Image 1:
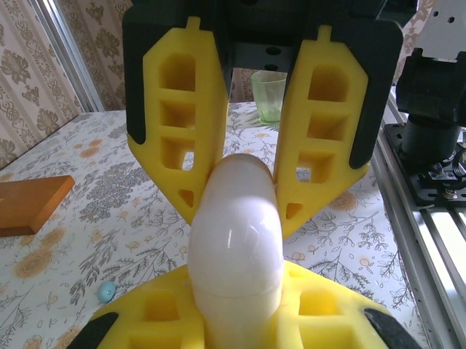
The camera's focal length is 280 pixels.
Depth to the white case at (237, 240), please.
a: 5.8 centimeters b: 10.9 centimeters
a: 5.8 centimeters
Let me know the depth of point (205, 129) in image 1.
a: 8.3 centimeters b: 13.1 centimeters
a: 8.3 centimeters
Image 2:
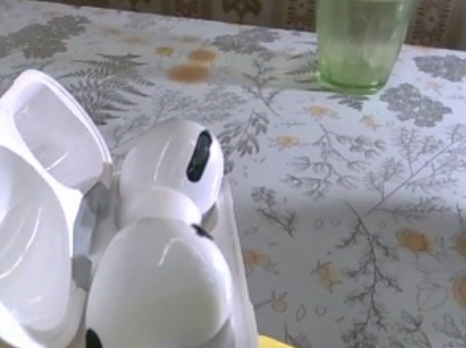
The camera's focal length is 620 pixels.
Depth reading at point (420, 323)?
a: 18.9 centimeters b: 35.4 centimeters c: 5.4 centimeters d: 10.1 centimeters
b: 35.4 centimeters
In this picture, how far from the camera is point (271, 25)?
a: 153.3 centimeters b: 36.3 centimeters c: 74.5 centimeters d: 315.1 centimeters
c: 74.5 centimeters
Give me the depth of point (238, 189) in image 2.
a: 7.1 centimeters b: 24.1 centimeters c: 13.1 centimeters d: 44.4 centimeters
d: 44.4 centimeters
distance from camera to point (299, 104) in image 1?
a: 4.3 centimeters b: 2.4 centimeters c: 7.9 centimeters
c: 7.9 centimeters
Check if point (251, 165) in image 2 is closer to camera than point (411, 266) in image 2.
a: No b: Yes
a: No
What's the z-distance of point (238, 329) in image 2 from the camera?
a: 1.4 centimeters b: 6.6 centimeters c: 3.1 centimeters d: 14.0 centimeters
b: 6.6 centimeters
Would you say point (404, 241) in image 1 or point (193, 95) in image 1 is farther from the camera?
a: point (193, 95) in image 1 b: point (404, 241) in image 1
b: point (404, 241) in image 1
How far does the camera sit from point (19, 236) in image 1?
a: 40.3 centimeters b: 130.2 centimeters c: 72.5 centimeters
a: 40.3 centimeters
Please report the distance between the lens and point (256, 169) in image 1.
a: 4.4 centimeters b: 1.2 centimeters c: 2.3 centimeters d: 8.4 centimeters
d: 8.4 centimeters
